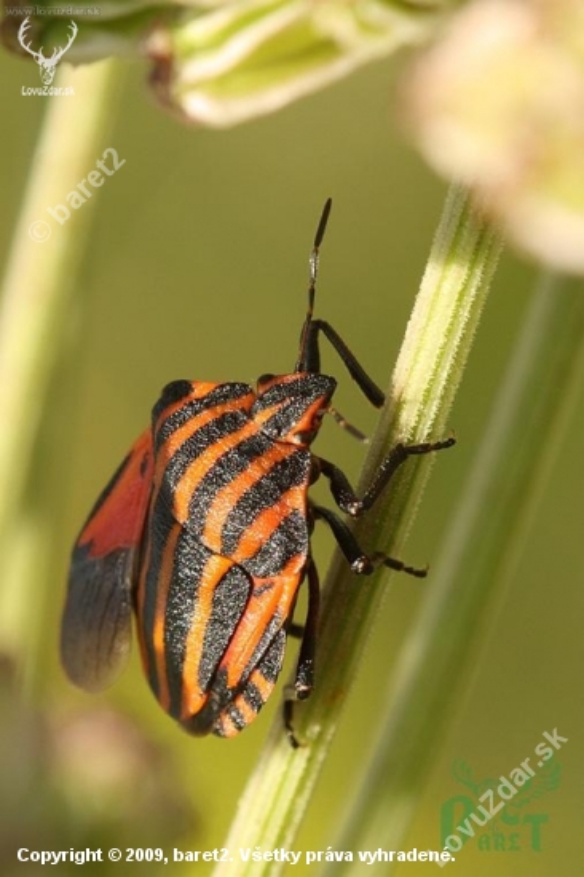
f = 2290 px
Along the camera's viewing axis, point 335,13 is 4.2 cm out.
The range from the camera to the striped shield bug located at 219,539 is 6.3 cm.
Taking depth into account, point 335,13 and the striped shield bug located at 219,539 are 2.3 cm apart.
Point 557,311 is at a depth of 4.9 cm.
Comparing point 482,747 with point 110,637, the object at greater depth is point 482,747.
